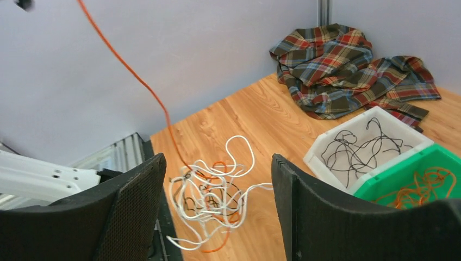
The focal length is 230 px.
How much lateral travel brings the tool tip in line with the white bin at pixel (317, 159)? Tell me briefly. Looks like 18.5 cm right.
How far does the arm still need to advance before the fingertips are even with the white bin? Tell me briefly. The white bin: 17.7 cm.
